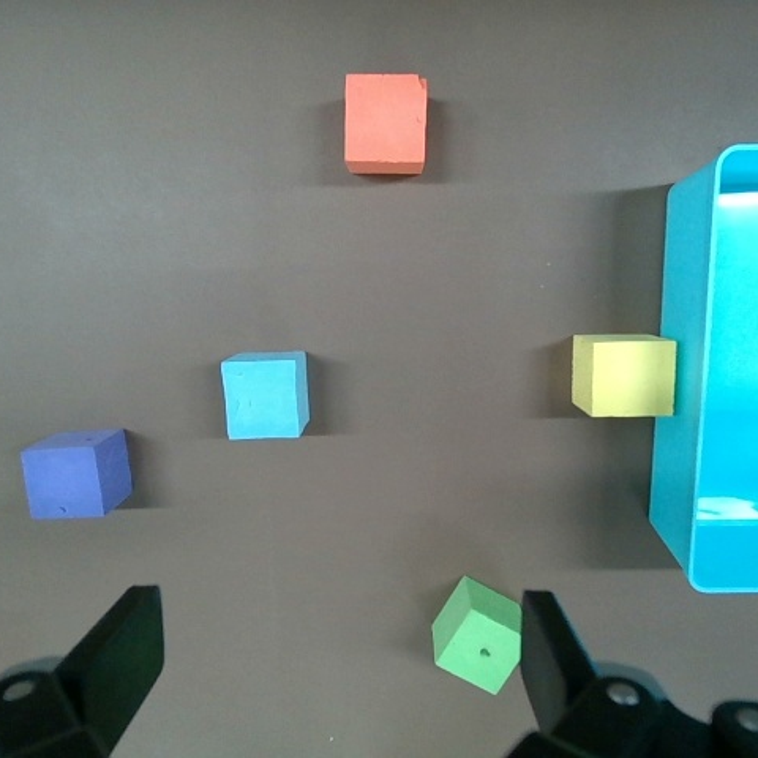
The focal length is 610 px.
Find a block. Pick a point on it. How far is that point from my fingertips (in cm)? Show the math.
Where the fingertips would meet: pixel (347, 604), depth ≈ 16.4 cm
Block: pixel (476, 627), depth ≈ 50.8 cm
Forward = object depth − fingertip depth = 50.8 − 16.4 = 34.4 cm
Right of the fingertips ≈ 8.5 cm
Down from the fingertips ≈ 14.6 cm
Total distance = √(forward² + right² + down²) = √(34.4² + 8.5² + 14.6²) = 38.3 cm
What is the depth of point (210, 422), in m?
0.549
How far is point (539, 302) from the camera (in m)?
0.524
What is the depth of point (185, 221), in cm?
51.9
